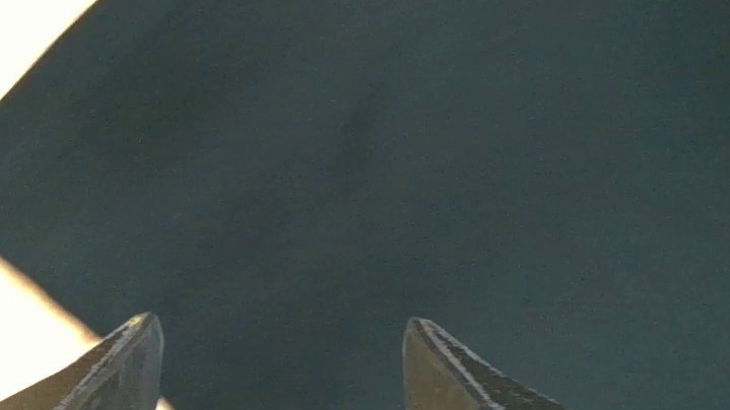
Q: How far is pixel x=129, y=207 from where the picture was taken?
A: around 0.244 m
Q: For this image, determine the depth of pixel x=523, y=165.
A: around 0.316 m
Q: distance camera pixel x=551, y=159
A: around 0.322 m
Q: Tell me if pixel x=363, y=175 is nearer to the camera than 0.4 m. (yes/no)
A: yes
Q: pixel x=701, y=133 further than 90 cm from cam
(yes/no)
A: no
